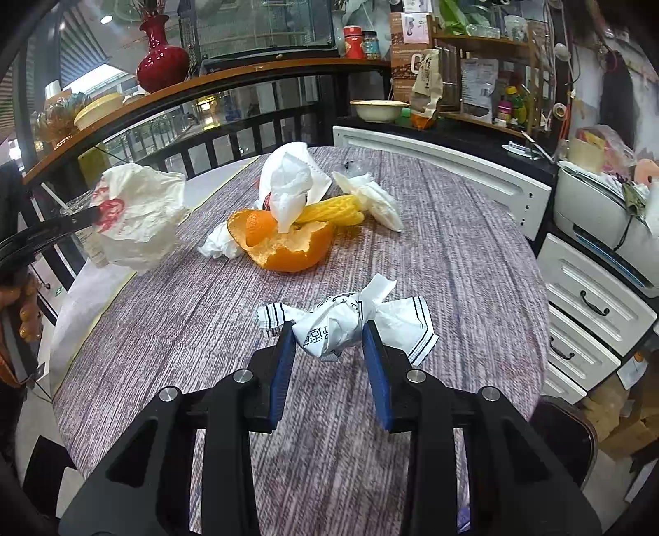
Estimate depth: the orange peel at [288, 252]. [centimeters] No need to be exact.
23
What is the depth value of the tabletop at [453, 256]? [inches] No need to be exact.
10
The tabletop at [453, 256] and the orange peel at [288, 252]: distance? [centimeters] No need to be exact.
18
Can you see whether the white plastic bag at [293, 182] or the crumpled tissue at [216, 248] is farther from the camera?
crumpled tissue
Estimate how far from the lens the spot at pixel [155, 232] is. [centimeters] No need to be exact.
22
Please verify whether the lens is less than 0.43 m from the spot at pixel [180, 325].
Yes.
